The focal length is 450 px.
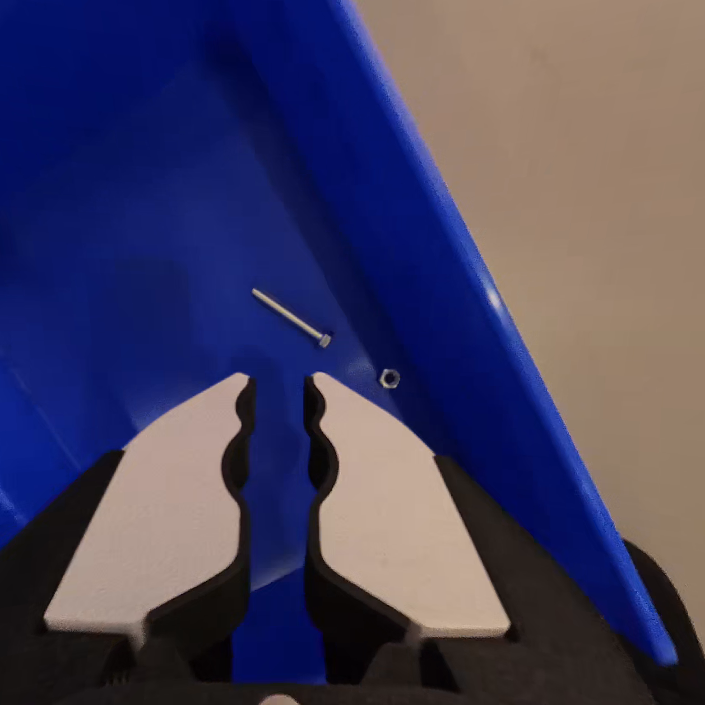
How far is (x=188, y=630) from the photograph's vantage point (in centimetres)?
6.0

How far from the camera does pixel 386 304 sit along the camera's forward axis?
0.221 metres

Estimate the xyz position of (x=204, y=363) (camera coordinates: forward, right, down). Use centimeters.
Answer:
(22.2, -7.7, 0.7)

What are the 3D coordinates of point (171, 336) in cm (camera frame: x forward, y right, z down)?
(21.9, -9.3, -0.7)

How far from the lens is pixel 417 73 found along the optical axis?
0.222 meters

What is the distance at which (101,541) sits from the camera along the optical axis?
6.6 centimetres

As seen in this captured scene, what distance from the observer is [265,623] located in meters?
0.226

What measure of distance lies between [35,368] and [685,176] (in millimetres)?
319

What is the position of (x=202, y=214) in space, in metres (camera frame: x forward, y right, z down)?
(0.216, -0.074, -0.064)

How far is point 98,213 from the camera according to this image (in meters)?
0.211

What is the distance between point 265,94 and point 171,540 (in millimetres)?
206

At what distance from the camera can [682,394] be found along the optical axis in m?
0.244

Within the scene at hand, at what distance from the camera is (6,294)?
209mm

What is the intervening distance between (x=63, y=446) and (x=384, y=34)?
25.0 cm

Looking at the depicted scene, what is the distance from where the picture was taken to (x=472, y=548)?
76 millimetres
